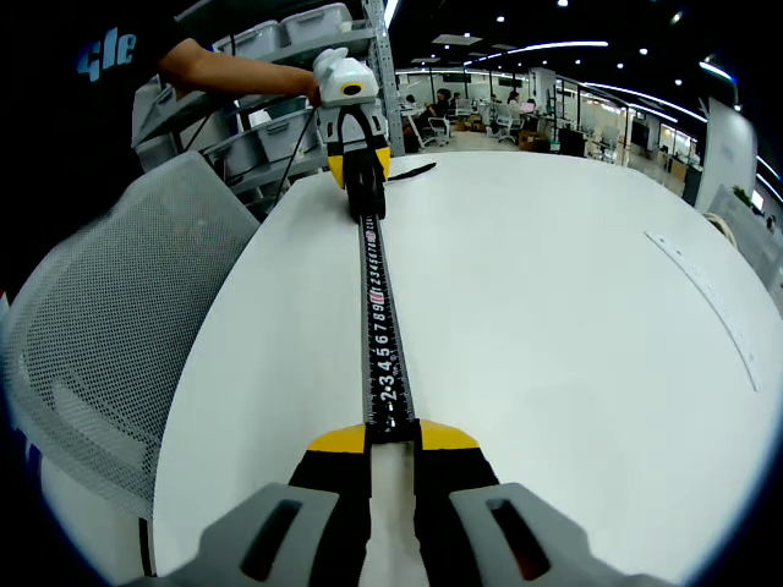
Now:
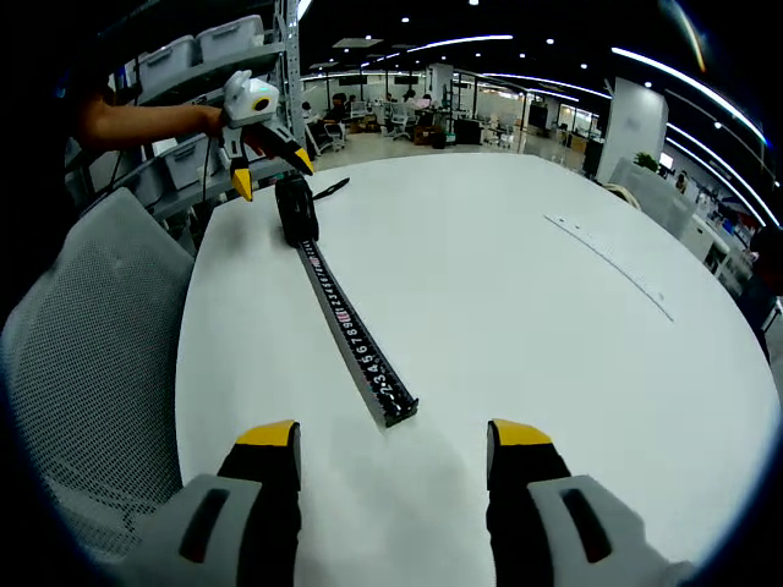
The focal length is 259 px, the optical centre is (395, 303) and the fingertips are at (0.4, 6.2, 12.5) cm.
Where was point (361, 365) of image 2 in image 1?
[372, 356]
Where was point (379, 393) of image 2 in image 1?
[378, 397]
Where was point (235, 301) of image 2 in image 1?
[281, 268]
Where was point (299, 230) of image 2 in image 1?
[361, 204]
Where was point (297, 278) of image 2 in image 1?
[351, 254]
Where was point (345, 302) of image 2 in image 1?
[386, 283]
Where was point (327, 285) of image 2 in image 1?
[373, 261]
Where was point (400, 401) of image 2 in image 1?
[399, 415]
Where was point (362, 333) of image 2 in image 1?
[390, 321]
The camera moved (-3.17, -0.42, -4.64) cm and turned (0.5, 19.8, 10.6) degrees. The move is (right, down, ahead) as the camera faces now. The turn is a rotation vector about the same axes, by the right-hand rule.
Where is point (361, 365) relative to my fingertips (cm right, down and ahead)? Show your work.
In image 1: (372, 356)
Lens distortion: small
Without the rotation = (372, 356) rotated by (-0.5, -19.8, -10.6) degrees = (287, 376)
Parallax in x = 287 − 361 = -74 px
Pixels from centre = 287 − 395 = -108 px
Depth = (focal length × move right − pixels from centre × move ahead) / parallax = (259 × (-3.17) − (-108) × (-4.64)) / (-74) = (-821.03 − 501.12) / (-74) = -1322.15 / (-74) = 17.9 cm
Right of the camera ≈ -2.4 cm
Down from the camera ≈ 4.4 cm
Offset = (right, down, depth) − fingertips = (-2.4, 4.4, 17.9) − (0.4, 6.2, 12.5) = (-2.8, -1.8, 5.4) cm
Between the fingers? no
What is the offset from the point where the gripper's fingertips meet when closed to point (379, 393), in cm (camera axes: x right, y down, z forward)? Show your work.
In image 1: (378, 397)
Lens distortion: small
Without the rotation = (378, 397) rotated by (-0.5, -19.8, -10.6) degrees = (303, 417)
Parallax in x = 303 − 379 = -76 px
Pixels from centre = 303 − 395 = -92 px
Depth = (focal length × move right − pixels from centre × move ahead) / parallax = (259 × (-3.17) − (-92) × (-4.64)) / (-76) = (-821.03 − 426.88) / (-76) = -1247.91 / (-76) = 16.4 cm
Right of the camera ≈ -1.1 cm
Down from the camera ≈ 6.0 cm
Offset = (right, down, depth) − fingertips = (-1.1, 6.0, 16.4) − (0.4, 6.2, 12.5) = (-1.5, -0.2, 3.9) cm
Between the fingers? no
